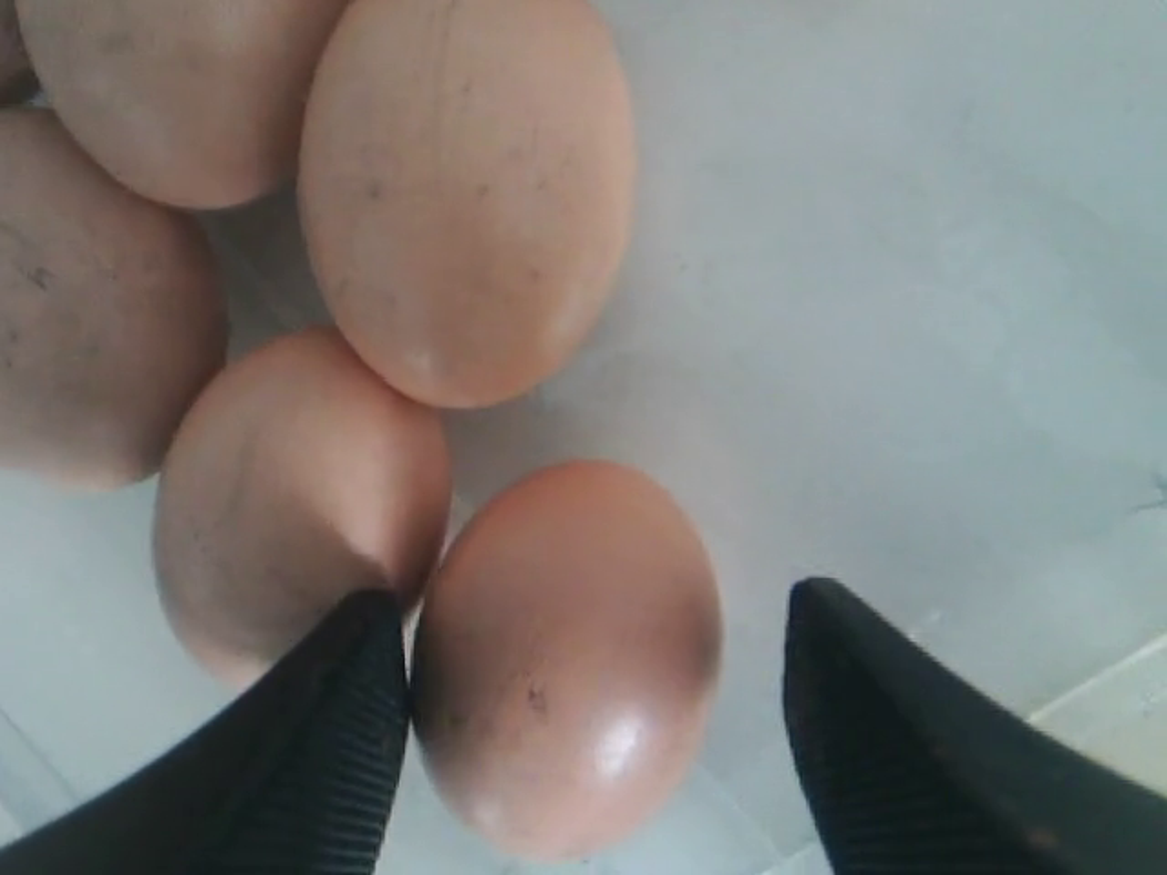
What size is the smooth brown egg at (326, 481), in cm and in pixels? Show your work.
True size ~ 4.1 cm
Endpoints: (156, 561), (440, 428)
Size in pixels = sqrt((440 - 156)**2 + (561 - 428)**2) = 314 px
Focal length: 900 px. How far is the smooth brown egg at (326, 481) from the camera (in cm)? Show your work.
Distance = focal length * true size / size in pixels = 900 * 4.1 / 314 = 11.8 cm
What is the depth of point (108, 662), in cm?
18.5
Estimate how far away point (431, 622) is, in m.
0.116
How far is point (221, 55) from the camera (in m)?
0.107
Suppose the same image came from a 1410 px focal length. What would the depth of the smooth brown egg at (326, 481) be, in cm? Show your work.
Distance = focal length * true size / size in pixels = 1410 * 4.1 / 314 = 18.4 cm
